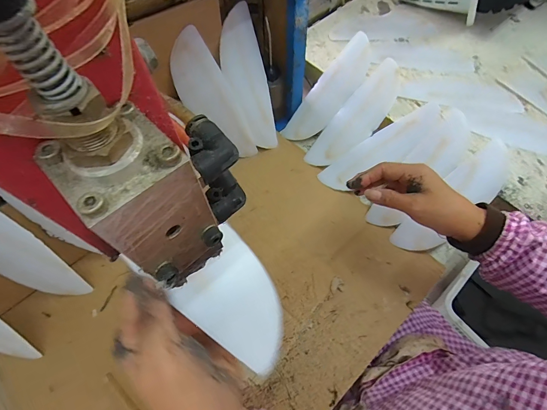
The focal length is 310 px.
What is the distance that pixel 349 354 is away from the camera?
40.8cm

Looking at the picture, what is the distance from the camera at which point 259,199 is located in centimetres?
52.6

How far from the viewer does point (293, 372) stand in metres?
0.400

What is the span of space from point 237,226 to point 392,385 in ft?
1.040

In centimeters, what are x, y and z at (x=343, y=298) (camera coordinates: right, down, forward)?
(10.0, 13.4, 43.9)

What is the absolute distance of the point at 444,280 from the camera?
1036 mm

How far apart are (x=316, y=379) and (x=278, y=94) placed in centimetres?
45.5

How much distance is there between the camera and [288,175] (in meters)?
0.546

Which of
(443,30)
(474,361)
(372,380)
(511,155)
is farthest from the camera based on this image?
(443,30)

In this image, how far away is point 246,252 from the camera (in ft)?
0.847

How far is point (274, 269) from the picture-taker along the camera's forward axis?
46.5 cm

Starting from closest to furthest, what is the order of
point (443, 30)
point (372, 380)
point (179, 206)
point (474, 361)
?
point (179, 206) < point (474, 361) < point (372, 380) < point (443, 30)

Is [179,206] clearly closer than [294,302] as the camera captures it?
Yes

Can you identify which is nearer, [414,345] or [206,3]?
[206,3]

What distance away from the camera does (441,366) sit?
403 mm

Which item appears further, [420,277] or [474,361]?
[420,277]

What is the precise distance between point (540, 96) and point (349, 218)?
419 millimetres

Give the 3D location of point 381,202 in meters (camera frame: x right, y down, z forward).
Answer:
(0.130, -0.003, 0.368)

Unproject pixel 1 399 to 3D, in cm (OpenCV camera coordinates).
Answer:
(-33.3, 24.0, 40.5)

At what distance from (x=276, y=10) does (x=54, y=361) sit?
1.876ft

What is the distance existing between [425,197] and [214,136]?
0.279 m

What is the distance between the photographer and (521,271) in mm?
317

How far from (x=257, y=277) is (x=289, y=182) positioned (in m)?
0.305
